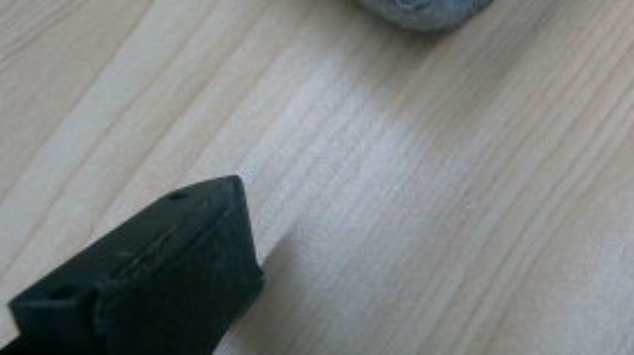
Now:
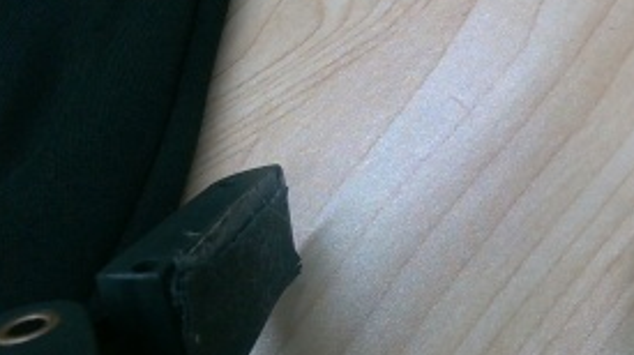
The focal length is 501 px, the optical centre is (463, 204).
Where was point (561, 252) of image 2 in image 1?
[263, 161]
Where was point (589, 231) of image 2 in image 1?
[290, 137]
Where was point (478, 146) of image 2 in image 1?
[186, 79]
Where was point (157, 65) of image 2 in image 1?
out of view
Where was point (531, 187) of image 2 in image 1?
[236, 108]
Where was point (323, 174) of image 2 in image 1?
[30, 130]
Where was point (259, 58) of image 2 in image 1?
out of view
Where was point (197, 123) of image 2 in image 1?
out of view
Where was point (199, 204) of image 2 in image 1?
on the gripper
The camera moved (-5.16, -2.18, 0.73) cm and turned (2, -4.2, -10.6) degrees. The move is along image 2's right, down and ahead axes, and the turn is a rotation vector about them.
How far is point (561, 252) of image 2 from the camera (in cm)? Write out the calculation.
Same point in image 1: (263, 161)
Lens distortion: small
With the camera's turn undone = (263, 161) rotated by (-2, 4.2, 10.6) degrees = (314, 148)
Disparity in x = 314 - 561 = -247 px
Pixels from centre = 314 - 463 = -149 px
Depth = (focal length · move right - pixels from centre · move ahead) / disparity = (501 · (-5.16) - (-149) · 0.73) / (-247) = (-2585.16 - (-108.77)) / (-247) = -2476.39 / (-247) = 10.0 cm
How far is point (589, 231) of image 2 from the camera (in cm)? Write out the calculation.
Same point in image 1: (290, 137)
Lens distortion: small
With the camera's turn undone = (290, 137) rotated by (-2, 4.2, 10.6) degrees = (344, 129)
Disparity in x = 344 - 589 = -245 px
Pixels from centre = 344 - 463 = -119 px
Depth = (focal length · move right - pixels from centre · move ahead) / disparity = (501 · (-5.16) - (-119) · 0.73) / (-245) = (-2585.16 - (-86.87)) / (-245) = -2498.29 / (-245) = 10.2 cm
